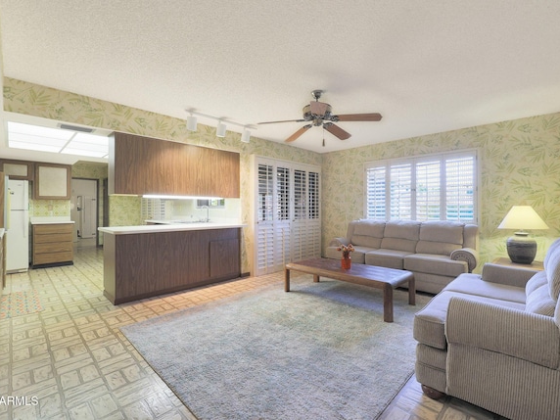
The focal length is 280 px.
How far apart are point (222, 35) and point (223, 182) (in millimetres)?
2757

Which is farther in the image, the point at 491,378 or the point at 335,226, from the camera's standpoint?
the point at 335,226

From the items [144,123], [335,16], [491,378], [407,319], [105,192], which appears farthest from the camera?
[105,192]

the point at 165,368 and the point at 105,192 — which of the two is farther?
the point at 105,192

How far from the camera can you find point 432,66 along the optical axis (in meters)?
2.47

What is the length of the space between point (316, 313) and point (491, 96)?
317cm

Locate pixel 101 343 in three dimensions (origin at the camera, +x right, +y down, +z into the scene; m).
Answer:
(-1.58, 1.18, 2.45)

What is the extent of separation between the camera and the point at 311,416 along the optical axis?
1.58 m

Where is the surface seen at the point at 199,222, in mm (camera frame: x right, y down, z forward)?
(-1505, 238, 5158)

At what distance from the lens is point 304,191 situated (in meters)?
5.87

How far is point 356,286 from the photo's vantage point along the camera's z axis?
4.15 m

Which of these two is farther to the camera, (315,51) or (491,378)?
(315,51)

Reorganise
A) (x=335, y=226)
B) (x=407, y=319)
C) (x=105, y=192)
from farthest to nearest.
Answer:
(x=105, y=192), (x=335, y=226), (x=407, y=319)

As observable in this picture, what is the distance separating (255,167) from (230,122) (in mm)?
1029

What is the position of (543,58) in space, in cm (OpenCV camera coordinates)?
(223, -128, 233)

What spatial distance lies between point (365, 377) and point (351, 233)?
3446mm

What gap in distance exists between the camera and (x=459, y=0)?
1703 mm

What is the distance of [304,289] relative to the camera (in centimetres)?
400

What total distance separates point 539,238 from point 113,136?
231 inches

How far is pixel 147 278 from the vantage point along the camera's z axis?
3623 mm

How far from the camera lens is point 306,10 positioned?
5.86 ft

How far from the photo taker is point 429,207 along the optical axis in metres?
4.73

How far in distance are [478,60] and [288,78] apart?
65.3 inches
